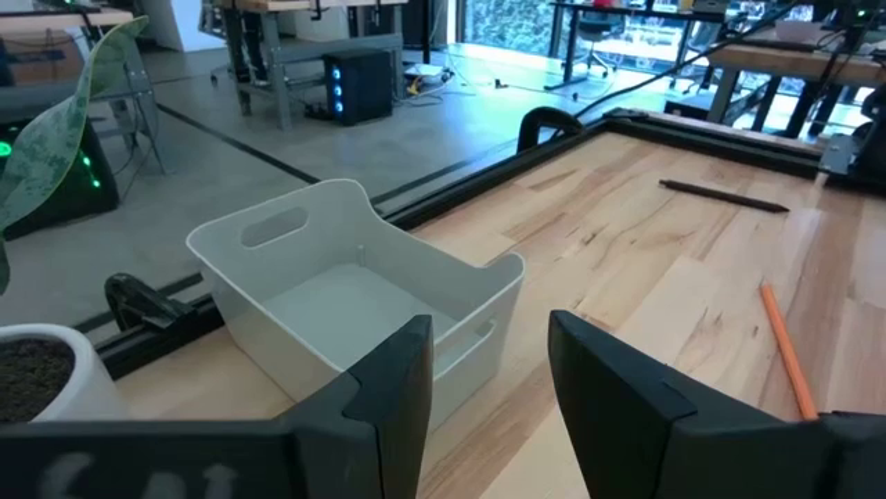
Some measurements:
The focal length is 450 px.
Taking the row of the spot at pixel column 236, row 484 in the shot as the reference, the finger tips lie above it.
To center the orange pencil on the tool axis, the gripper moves 0.24 m to the right and 0.12 m down.
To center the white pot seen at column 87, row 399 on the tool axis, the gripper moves 0.17 m to the left and 0.07 m down.
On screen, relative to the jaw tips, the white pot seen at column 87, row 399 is lower.
